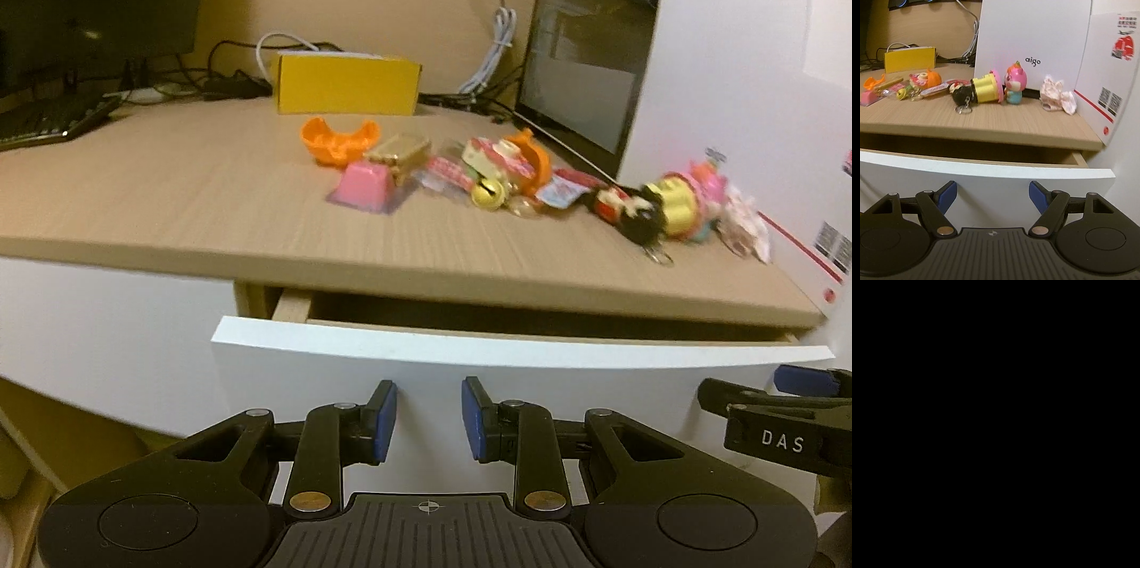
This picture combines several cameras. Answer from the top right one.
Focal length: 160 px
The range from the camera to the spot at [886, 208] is 65 millimeters.
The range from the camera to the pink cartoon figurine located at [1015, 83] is 236 millimeters.
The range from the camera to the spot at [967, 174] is 119 millimeters.
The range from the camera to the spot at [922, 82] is 248 millimeters.
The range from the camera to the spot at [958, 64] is 556 millimeters.
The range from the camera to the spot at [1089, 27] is 215 millimeters.
